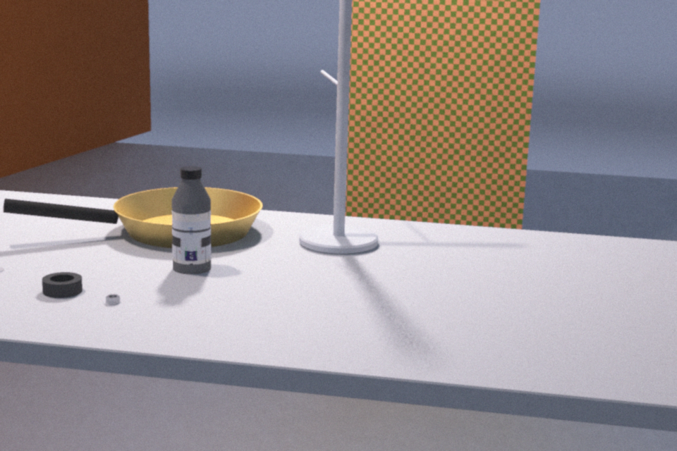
closest to lens, the pan at (x=155, y=212) or the nut at (x=113, y=299)	nut
the bottle at (x=191, y=224) depth (from camera) (m)	1.4
the surface at (x=391, y=137) camera distance (m)	3.4
